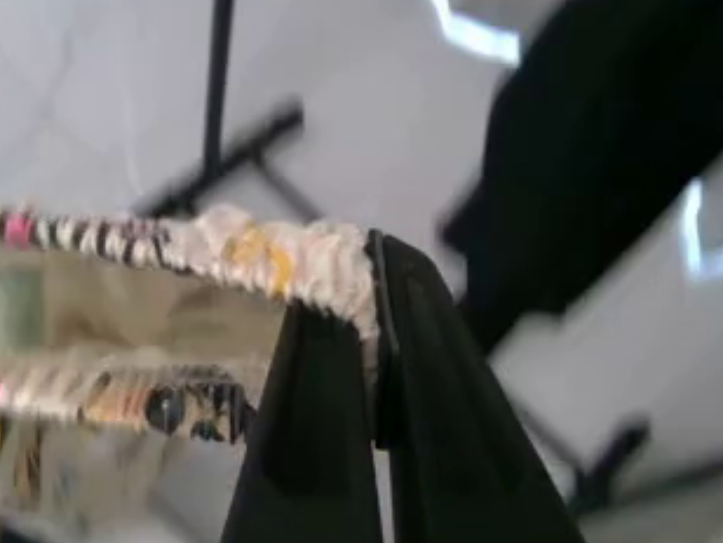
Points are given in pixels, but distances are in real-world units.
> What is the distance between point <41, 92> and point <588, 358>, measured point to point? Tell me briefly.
About 0.94 meters.
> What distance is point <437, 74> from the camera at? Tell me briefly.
Close to 1.36 meters.
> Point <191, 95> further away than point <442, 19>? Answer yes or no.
No.
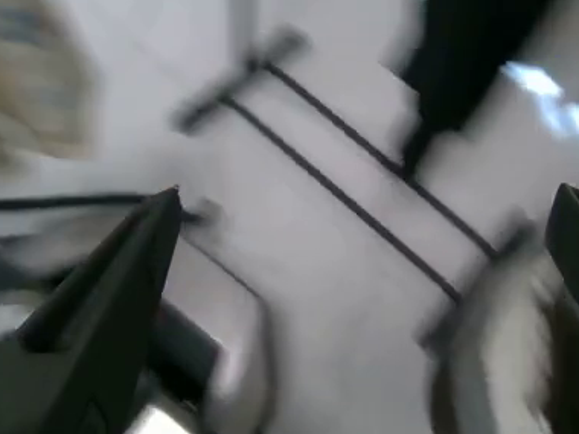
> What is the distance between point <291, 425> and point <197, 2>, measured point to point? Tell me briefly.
About 1.02 meters.
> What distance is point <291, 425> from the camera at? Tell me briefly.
Close to 0.93 meters.
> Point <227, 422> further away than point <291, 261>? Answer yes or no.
No.
